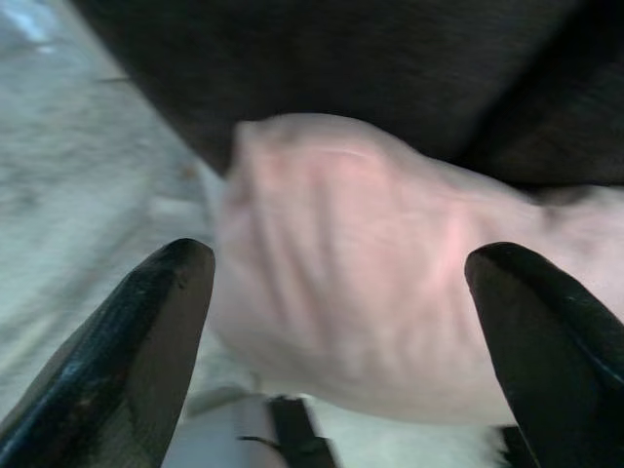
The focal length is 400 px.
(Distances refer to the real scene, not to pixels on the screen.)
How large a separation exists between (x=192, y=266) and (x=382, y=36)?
0.14 meters

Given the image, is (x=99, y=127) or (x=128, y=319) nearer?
(x=128, y=319)

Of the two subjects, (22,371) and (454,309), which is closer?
(454,309)

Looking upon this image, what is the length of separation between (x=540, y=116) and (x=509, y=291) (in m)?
0.16

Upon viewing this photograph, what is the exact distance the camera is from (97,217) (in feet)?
1.64

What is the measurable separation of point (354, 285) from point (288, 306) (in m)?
0.04

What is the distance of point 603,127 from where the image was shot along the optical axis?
18.3 centimetres

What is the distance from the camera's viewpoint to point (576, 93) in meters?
0.18

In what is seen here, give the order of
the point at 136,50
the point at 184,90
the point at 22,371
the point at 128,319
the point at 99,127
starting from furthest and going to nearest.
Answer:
the point at 99,127
the point at 22,371
the point at 184,90
the point at 136,50
the point at 128,319

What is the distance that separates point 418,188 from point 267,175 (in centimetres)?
6.9

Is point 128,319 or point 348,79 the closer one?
point 128,319

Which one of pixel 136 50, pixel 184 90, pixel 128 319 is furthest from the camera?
pixel 184 90

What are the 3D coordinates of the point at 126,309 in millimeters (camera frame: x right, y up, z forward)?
(-31, -12, 64)

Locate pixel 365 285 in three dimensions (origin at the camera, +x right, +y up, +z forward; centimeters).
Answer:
(2.2, -2.3, 17.6)

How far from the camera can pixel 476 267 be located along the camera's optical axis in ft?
0.33

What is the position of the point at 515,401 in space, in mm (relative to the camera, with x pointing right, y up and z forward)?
(41, -34, 80)

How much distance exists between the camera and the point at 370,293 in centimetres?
17.8

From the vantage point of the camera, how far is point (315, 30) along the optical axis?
0.16m

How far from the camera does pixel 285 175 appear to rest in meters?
0.16

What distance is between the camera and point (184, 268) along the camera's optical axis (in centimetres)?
7.9

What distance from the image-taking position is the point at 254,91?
0.20 metres

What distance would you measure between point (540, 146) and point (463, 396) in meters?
0.14

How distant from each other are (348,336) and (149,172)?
1.388 ft
